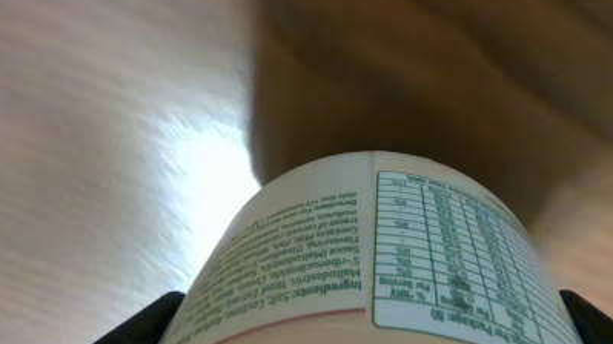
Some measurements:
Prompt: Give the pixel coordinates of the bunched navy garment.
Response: not in frame

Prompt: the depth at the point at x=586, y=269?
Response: around 4.7in

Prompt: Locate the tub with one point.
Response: x=378, y=266

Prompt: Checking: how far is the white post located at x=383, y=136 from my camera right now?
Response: not in this picture

